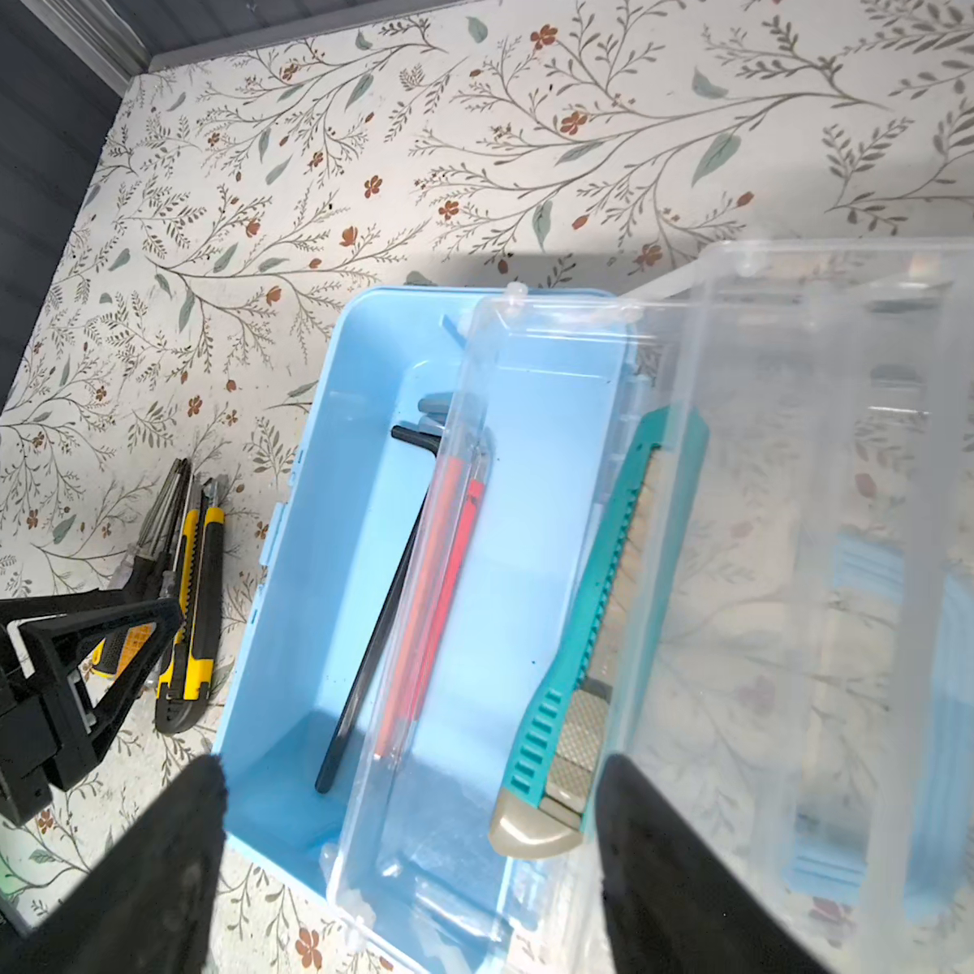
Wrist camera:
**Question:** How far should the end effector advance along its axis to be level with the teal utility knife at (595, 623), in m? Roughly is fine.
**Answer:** 0.09 meters

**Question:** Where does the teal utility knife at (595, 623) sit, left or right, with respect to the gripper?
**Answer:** Right

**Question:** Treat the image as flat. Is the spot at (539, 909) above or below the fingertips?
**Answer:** Below

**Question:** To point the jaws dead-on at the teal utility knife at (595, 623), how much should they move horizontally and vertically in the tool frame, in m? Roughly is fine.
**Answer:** Right by 0.07 meters, down by 0.04 meters

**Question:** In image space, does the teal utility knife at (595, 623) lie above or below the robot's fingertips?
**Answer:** Above

